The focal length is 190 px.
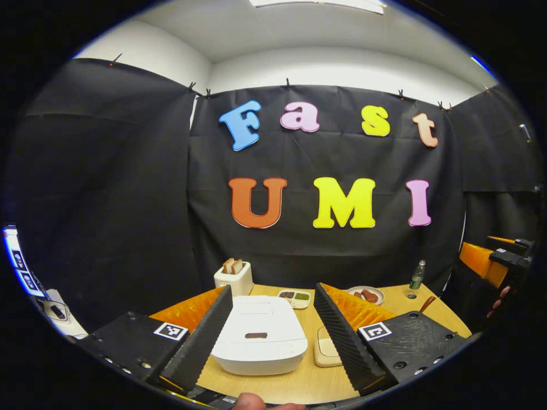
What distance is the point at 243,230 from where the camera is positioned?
3.255 feet

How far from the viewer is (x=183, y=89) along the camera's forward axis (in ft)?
2.80

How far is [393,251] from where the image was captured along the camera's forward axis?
2.682 feet

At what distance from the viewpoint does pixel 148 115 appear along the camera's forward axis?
0.69 meters

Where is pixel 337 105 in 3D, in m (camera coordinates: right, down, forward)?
(0.373, -0.681, 0.886)

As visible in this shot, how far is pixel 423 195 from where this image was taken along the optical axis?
0.76 meters

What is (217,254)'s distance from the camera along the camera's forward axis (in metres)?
1.02

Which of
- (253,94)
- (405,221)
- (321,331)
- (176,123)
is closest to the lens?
(321,331)

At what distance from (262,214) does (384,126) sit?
0.93 meters

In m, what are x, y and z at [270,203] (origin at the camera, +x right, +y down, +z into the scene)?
(-0.017, -0.009, 0.968)

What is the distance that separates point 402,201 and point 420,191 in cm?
13.5

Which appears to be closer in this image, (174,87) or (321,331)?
(321,331)

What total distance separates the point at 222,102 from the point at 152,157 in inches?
24.54

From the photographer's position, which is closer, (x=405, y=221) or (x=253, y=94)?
(x=405, y=221)

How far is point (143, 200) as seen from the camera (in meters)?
0.74

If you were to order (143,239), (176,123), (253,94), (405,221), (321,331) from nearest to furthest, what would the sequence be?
(321,331) < (143,239) < (405,221) < (176,123) < (253,94)

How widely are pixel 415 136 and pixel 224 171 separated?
3.889ft

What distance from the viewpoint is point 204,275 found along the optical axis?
102.6 cm

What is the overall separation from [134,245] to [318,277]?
0.98 meters

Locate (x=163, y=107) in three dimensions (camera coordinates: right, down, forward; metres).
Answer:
(-0.644, -0.646, 0.770)

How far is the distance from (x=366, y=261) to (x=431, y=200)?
55.5cm

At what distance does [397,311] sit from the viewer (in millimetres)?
499

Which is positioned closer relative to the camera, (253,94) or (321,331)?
(321,331)
